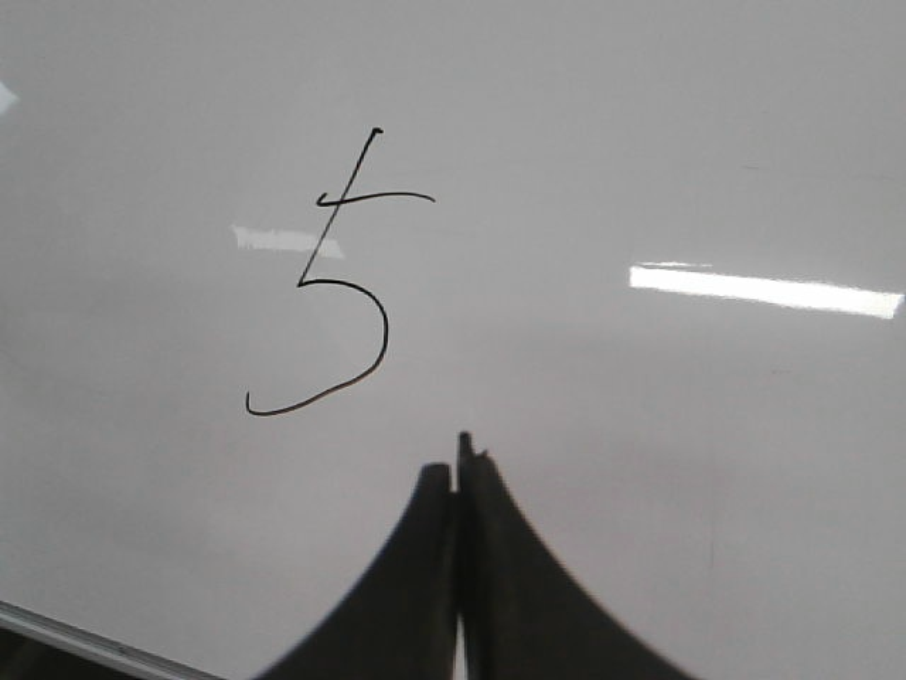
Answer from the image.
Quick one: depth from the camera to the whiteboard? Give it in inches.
17.5
